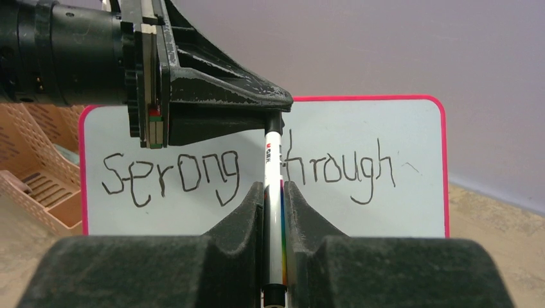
Q: Which sits closer to the camera, pixel (x=134, y=38) or pixel (x=477, y=117), in this frame?
A: Pixel (x=134, y=38)
Q: Is pixel (x=424, y=76) nearer to the point the photo was taken from than the whiteboard @ (x=411, y=199)? Write 1 for yes and 0 for no.
A: 0
Q: Between the whiteboard @ (x=411, y=199) and pixel (x=424, y=76), how far is it in centimeters? Round it.
A: ~33 centimeters
Q: Please report the distance between the lens and pixel (x=76, y=72). Report lengths in centimeters. Round it.
A: ~15 centimeters
Q: Need depth of pixel (x=522, y=160) from the camera. Report lengths in centimeters. Round it.
A: ~53 centimeters
Q: What depth would a depth sensor at the camera report for pixel (x=449, y=185) in centimeters? Round it.
A: ~59 centimeters
Q: What is the distance between the camera and pixel (x=511, y=110) in centimeters? Round it.
A: ~50 centimeters
